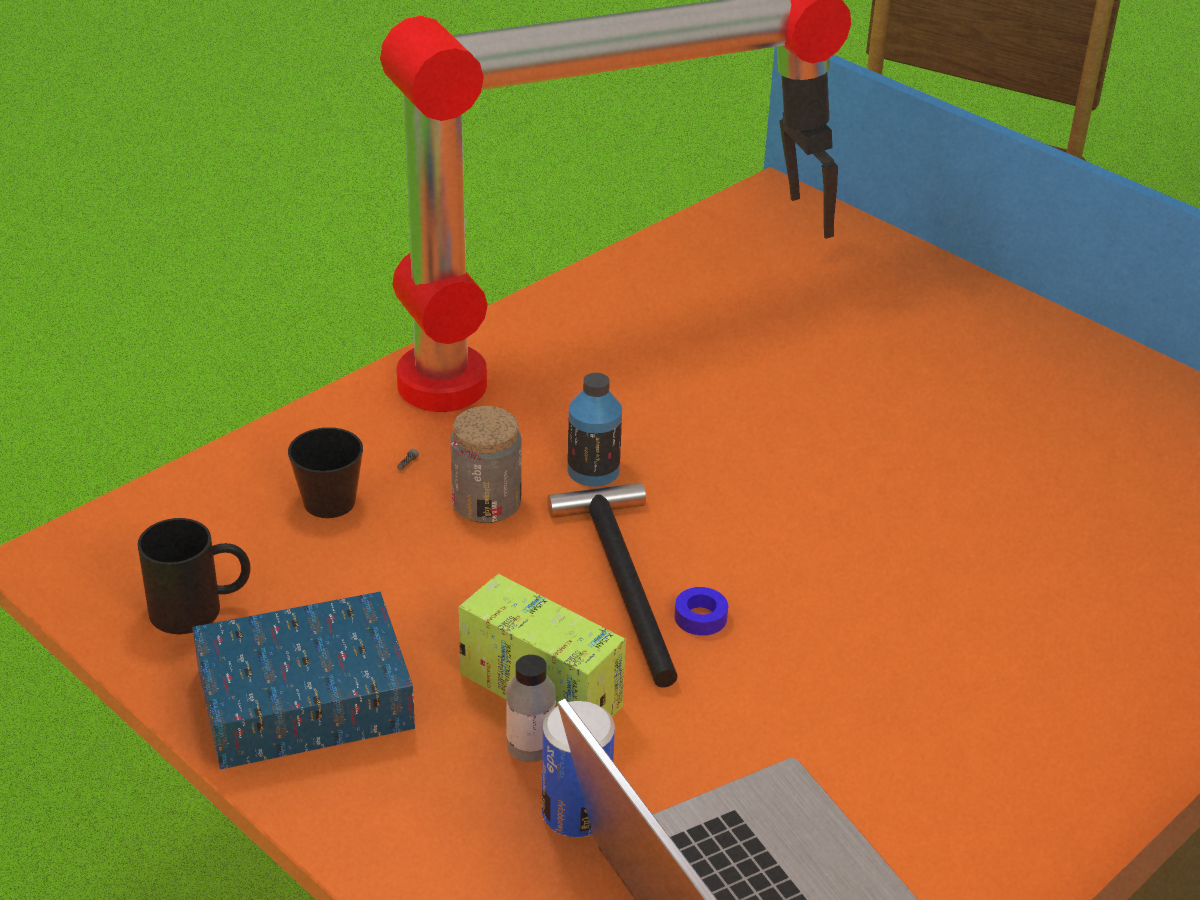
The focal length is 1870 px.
- Which sits in front relative to the camera, the spot at pixel [916, 131] or the bottle seen at [594, 433]?
= bottle seen at [594, 433]
- Which sits in front relative to the camera, the box seen at [303, 679] or the spot at pixel [831, 261]?
= box seen at [303, 679]
- Which sits in front relative to the camera, the hammer seen at [621, 565] or the spot at pixel [1077, 200]?
= hammer seen at [621, 565]
- Which sits in front relative to the camera, the spot at pixel [1115, 840] or the spot at pixel [453, 313]?
= spot at pixel [1115, 840]
